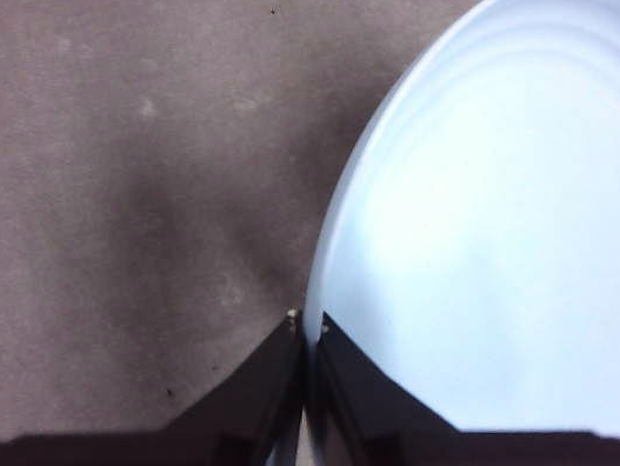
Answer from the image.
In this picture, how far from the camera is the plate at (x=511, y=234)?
17.9cm
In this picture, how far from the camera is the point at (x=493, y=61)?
16.3cm
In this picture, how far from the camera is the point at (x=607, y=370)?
20.1cm
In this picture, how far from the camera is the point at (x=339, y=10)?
44.1cm
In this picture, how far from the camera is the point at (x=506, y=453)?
5.5cm
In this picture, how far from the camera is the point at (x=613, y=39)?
17.7cm
